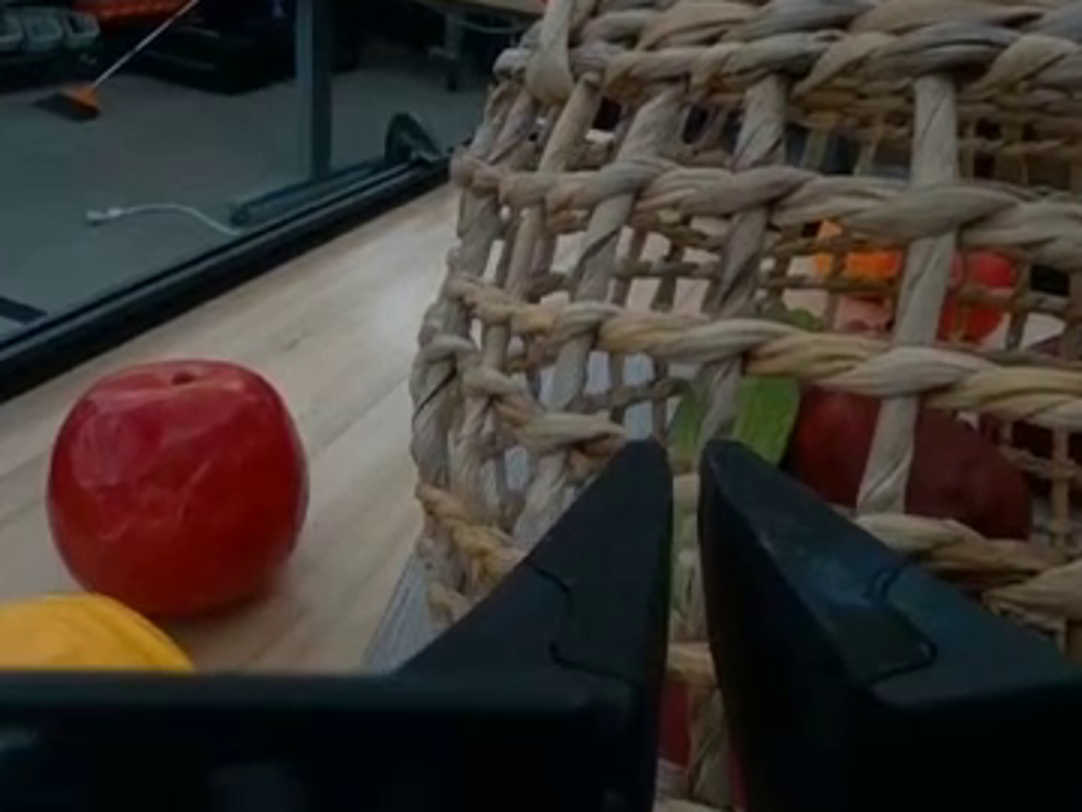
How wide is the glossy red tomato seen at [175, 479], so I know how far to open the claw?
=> about 8 centimetres
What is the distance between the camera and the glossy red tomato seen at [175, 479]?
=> about 30 centimetres
